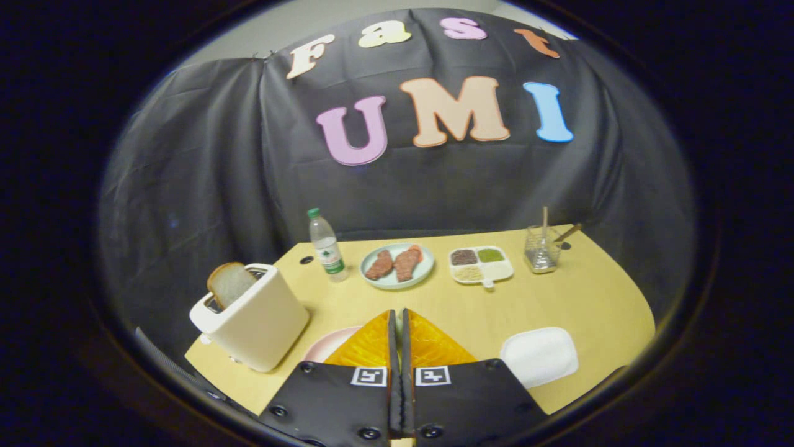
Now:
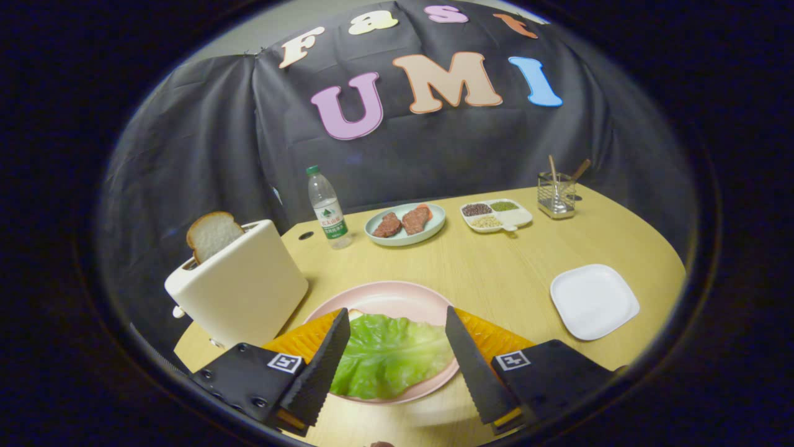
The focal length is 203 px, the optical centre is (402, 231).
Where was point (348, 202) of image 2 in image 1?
[348, 227]
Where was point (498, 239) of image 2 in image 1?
[475, 292]
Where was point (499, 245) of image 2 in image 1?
[474, 298]
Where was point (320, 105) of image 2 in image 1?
[325, 126]
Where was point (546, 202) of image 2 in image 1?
[532, 253]
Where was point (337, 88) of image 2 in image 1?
[343, 110]
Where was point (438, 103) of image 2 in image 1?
[442, 136]
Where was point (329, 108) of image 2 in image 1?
[333, 131]
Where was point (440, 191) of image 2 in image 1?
[437, 225]
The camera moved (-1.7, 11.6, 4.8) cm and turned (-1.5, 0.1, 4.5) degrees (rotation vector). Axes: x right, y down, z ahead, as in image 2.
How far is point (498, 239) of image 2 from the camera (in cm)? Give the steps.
In image 1: (475, 292)
Lens distortion: too large to triangulate
Depth by eye ≈ 38.3 cm
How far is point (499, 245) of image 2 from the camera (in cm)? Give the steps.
In image 1: (474, 298)
Lens distortion: too large to triangulate
Depth by eye ≈ 36.5 cm
